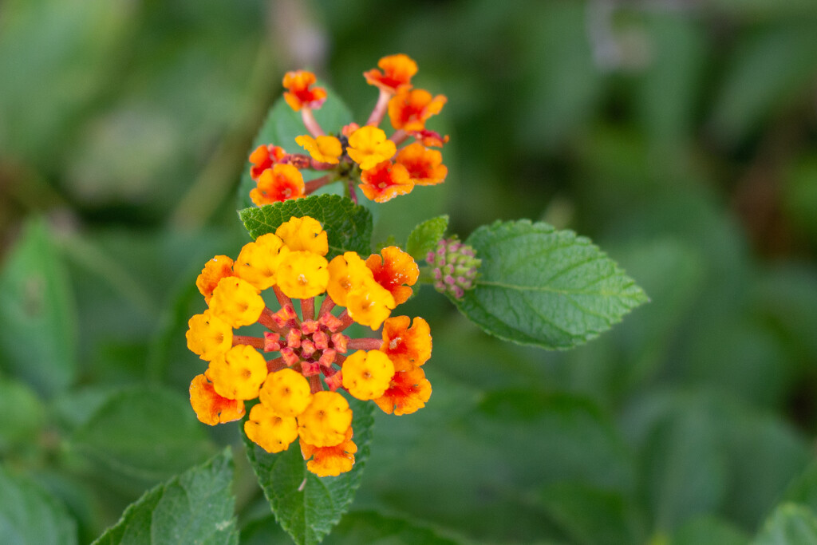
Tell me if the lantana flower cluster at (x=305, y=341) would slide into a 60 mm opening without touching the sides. yes
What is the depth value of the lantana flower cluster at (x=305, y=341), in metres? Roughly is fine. 0.13 m
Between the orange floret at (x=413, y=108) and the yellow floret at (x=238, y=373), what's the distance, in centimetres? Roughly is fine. 4 cm
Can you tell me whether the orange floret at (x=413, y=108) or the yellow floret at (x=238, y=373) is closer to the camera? the yellow floret
